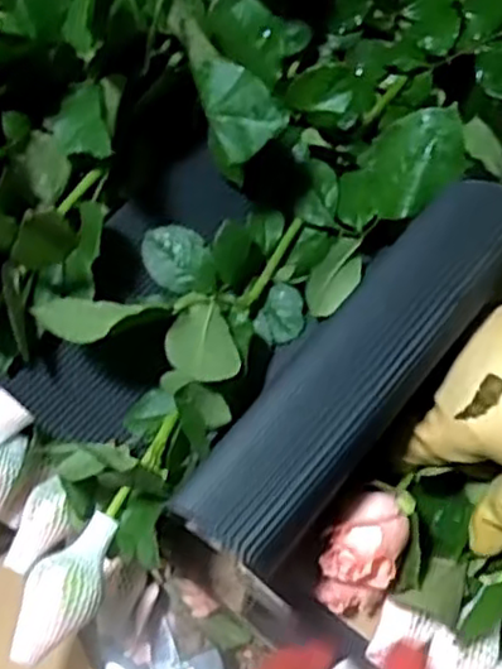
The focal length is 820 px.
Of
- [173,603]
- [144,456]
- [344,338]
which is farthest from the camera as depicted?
[173,603]

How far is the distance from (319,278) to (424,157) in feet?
0.276

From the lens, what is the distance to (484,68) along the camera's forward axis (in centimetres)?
50.2

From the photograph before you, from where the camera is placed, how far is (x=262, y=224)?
0.485 meters

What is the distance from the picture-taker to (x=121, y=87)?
1.412ft

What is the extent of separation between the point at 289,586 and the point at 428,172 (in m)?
0.223

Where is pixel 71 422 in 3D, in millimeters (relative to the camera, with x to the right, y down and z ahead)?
(-97, 47, 439)

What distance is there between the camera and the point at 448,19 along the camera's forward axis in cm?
52.0

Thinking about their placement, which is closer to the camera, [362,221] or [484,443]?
[484,443]

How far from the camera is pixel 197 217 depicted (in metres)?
0.507

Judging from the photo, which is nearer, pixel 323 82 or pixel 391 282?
pixel 391 282

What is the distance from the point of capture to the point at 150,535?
39.1 cm

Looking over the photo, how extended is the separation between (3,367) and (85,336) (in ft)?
0.234

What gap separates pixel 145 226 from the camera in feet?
1.585

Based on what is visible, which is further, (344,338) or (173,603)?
(173,603)

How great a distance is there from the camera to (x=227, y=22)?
0.465 metres

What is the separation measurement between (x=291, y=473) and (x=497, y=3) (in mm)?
338

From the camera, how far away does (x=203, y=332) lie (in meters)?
0.408

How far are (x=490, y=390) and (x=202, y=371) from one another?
13.2cm

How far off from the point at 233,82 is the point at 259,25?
69 millimetres

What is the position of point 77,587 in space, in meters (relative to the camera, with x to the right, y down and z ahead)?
(-0.084, 0.122, 0.390)

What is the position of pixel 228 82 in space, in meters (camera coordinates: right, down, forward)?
(-0.011, -0.127, 0.423)

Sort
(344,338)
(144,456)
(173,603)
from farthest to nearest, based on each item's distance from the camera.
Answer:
(173,603)
(144,456)
(344,338)
